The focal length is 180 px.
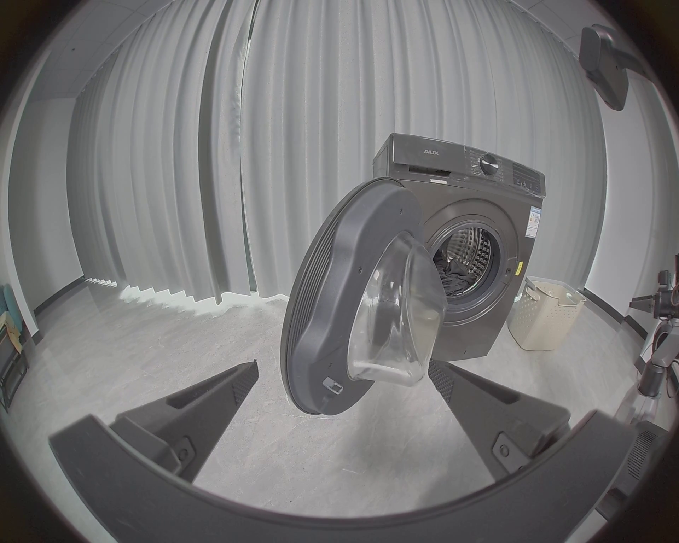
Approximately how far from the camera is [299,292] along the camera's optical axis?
0.170m

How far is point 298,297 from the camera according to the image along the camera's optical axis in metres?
0.170

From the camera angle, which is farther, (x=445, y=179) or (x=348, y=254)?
(x=445, y=179)

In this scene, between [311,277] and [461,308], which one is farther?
[461,308]

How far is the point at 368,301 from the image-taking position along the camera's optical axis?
22.8 centimetres

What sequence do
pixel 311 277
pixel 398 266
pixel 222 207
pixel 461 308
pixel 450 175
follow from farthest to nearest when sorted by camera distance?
pixel 222 207, pixel 461 308, pixel 450 175, pixel 398 266, pixel 311 277

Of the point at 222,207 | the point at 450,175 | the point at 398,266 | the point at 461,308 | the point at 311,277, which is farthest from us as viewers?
the point at 222,207

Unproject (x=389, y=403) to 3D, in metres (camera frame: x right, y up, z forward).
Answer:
(0.186, -0.482, 0.566)

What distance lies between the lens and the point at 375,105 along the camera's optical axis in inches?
29.16

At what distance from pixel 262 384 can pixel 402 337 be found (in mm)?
665

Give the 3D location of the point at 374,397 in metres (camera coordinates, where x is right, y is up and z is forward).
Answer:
(0.133, -0.470, 0.592)

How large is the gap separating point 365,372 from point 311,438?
45.2 cm

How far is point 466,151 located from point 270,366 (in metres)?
1.044

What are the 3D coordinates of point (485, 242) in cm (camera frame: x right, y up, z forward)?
(54.2, 10.8, 56.4)

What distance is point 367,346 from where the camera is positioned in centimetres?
23.4

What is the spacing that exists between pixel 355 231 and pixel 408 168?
1.253ft

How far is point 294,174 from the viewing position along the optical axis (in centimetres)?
91.0

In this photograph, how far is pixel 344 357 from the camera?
0.752 feet

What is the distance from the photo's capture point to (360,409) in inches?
21.73

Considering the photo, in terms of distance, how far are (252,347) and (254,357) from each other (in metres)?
0.067

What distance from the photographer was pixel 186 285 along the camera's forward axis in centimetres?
100.0

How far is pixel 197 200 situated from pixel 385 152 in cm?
93.9

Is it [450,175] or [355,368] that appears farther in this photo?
[450,175]
